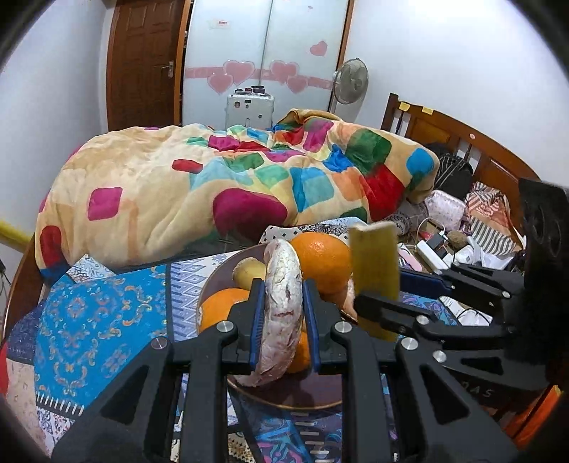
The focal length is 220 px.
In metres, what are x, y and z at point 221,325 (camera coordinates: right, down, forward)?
(-0.026, 0.038, 0.079)

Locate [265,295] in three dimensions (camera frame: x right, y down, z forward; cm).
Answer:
(-1.0, 3.5, 11.2)

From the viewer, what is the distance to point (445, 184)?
2.691 feet

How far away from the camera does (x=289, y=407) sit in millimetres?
117

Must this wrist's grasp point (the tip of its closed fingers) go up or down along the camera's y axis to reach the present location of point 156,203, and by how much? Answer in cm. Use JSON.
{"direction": "up", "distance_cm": 8.7}

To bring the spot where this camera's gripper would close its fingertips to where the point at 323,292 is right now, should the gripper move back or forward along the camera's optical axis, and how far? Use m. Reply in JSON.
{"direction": "forward", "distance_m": 0.063}

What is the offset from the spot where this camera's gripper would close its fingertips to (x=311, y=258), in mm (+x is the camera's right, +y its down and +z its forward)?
(22, -11, 50)

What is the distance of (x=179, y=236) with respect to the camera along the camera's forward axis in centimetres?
36.8

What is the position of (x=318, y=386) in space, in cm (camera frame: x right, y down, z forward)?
(2.7, 12.7, 14.2)

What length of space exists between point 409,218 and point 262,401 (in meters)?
0.704

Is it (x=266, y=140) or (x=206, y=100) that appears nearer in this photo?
(x=266, y=140)

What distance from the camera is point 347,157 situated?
27.62 inches

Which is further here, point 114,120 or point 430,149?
point 114,120

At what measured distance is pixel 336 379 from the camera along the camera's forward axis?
149 millimetres

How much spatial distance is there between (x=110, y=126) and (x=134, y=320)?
105.63 inches

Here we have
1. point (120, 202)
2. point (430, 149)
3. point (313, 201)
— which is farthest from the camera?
point (430, 149)

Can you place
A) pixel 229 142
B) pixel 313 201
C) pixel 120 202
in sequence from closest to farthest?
pixel 120 202, pixel 313 201, pixel 229 142

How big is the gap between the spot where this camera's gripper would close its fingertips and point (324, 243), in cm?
6.9

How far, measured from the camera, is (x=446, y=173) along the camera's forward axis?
0.833 meters

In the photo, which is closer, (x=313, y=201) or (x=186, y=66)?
(x=313, y=201)

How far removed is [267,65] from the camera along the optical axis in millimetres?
1529

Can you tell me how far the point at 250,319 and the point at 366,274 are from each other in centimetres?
7.8

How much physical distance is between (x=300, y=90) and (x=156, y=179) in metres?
1.860

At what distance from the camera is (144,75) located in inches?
59.83

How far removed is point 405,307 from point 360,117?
199.5cm

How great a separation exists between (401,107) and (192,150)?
1434mm

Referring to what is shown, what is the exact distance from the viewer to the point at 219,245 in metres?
0.416
